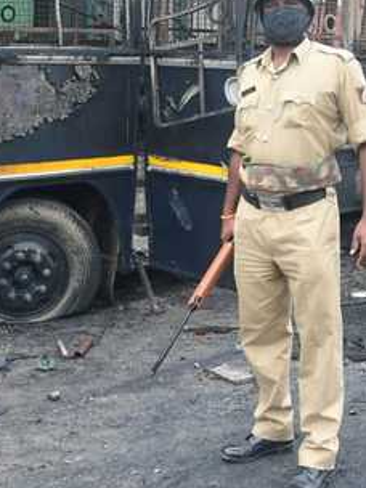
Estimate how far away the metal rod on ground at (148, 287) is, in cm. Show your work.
Opposite edges: (134, 255), (158, 313)
Actual size: about 41.7 cm
Apparent size = sqrt((158 - 134)^2 + (313 - 255)^2) = 63 px
Focal length: about 920 px
Depth = focal length * actual size / apparent size = 920 * 41.7 / 63 = 609.0 cm
